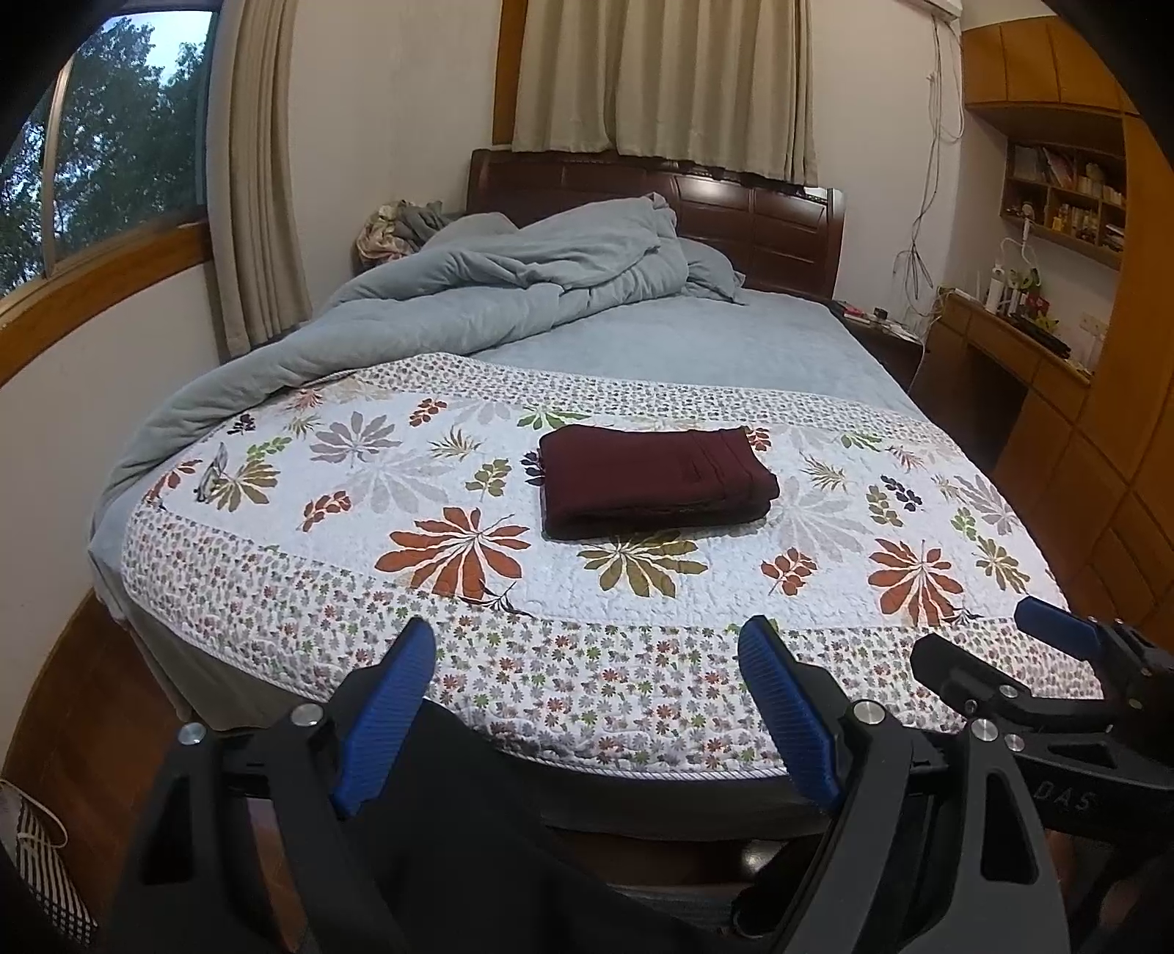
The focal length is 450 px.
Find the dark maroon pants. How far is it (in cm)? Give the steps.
Pixel: (654, 481)
Edges: (540, 485), (763, 465)
Size in pixels = sqrt((763 - 540)^2 + (485 - 465)^2) = 224 px
Real size ≈ 30.7 cm
Depth = focal length * real size / size in pixels = 450 * 30.7 / 224 = 61.7 cm
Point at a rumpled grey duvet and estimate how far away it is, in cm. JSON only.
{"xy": [478, 287], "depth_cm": 117.4}
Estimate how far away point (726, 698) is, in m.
0.380
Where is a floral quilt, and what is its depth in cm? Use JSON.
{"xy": [470, 588], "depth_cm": 46.0}
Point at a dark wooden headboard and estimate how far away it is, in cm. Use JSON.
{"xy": [764, 221], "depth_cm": 170.0}
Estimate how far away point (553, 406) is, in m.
0.834
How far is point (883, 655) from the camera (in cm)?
39.8
